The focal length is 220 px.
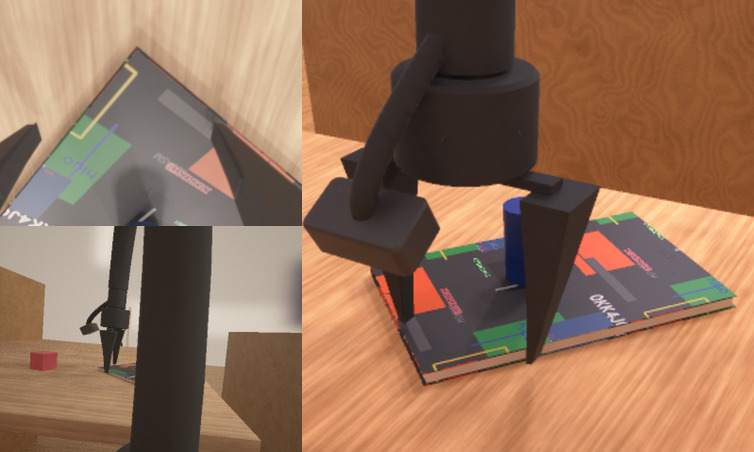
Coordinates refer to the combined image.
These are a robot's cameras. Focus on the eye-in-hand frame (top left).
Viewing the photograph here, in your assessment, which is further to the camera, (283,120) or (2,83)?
(283,120)

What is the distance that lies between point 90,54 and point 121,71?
0.018 m

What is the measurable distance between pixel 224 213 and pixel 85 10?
14.5 cm

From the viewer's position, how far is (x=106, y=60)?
0.341ft

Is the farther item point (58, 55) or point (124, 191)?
point (124, 191)

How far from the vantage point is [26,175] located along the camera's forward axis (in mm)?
135

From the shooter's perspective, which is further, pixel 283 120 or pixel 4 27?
pixel 283 120

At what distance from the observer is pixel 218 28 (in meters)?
0.101

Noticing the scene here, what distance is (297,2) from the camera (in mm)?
98

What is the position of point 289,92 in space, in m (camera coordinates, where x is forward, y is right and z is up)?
(0.119, 0.073, 0.011)

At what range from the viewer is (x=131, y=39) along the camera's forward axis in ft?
0.329

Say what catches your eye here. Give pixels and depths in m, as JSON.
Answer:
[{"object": "book", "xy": [133, 165], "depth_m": 0.124}]

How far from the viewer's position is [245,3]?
0.096 m

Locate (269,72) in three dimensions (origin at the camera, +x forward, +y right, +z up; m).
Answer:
(0.113, 0.059, 0.020)

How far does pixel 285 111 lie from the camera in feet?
0.408

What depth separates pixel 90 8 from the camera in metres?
0.093

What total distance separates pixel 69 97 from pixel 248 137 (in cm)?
10.2
